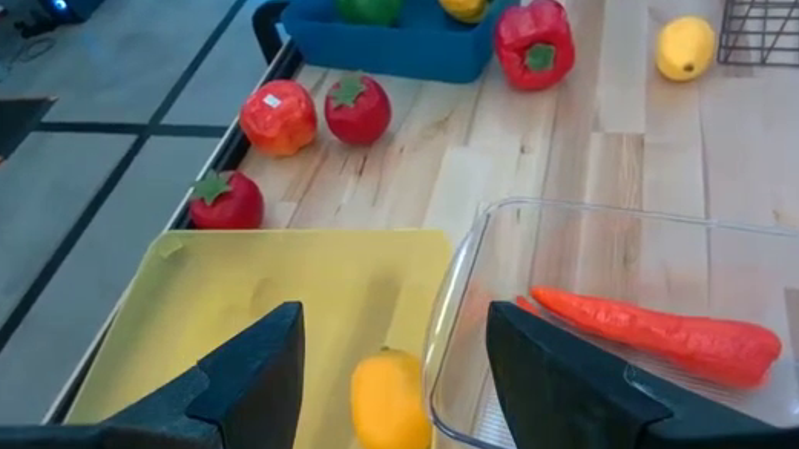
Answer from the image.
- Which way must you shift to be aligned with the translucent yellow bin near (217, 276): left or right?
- left
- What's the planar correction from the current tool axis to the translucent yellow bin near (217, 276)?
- left by 13.4 cm, down by 13.1 cm
